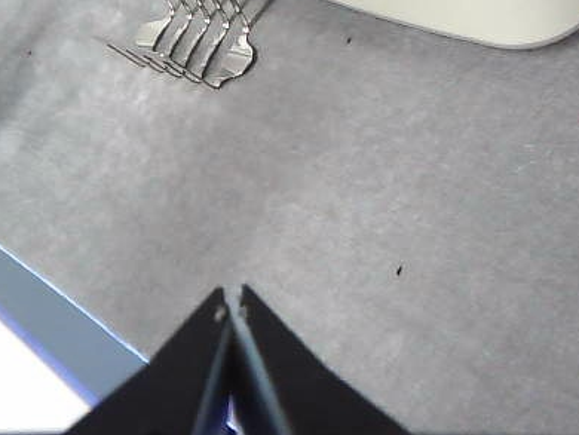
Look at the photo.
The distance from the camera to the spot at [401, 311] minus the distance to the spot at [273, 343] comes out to 29 cm.
